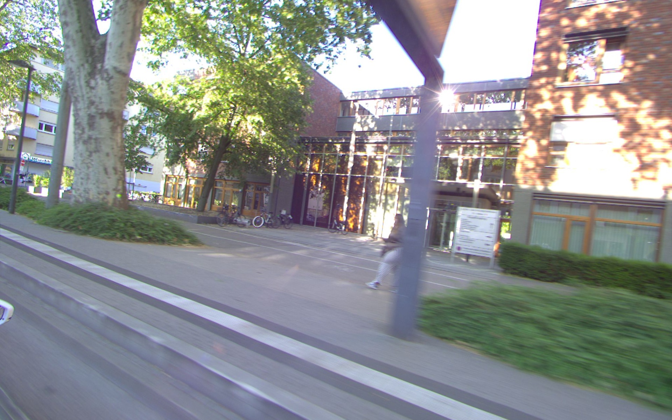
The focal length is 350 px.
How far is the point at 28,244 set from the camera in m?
6.12

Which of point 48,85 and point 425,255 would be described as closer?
point 425,255

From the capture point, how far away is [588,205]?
1321cm

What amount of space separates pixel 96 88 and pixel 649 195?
17233 mm

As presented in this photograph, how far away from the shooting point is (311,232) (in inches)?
891

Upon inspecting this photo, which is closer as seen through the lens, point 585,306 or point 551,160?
point 585,306

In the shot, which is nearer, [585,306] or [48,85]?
[585,306]

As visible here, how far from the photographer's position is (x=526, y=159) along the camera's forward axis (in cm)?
1394

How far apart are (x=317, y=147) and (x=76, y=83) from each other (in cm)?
2328

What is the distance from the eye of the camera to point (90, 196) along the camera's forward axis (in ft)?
29.4

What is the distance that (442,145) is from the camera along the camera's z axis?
367cm

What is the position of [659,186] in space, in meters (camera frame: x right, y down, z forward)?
(11.02, -1.11, 11.83)

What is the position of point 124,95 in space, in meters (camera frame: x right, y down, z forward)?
(-5.41, -3.02, 8.75)

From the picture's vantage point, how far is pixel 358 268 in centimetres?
1019

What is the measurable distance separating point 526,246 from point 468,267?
2137 mm

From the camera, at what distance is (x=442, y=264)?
13.6 metres

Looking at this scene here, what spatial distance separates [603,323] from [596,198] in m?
11.0

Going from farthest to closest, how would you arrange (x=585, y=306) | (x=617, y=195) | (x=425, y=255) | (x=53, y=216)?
1. (x=617, y=195)
2. (x=53, y=216)
3. (x=585, y=306)
4. (x=425, y=255)

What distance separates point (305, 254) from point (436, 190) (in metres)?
8.46

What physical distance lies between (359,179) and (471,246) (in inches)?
746

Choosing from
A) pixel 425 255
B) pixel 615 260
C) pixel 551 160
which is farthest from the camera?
pixel 551 160

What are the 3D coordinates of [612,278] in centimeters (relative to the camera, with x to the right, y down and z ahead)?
(858, 177, 1076)

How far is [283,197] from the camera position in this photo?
29.0 meters
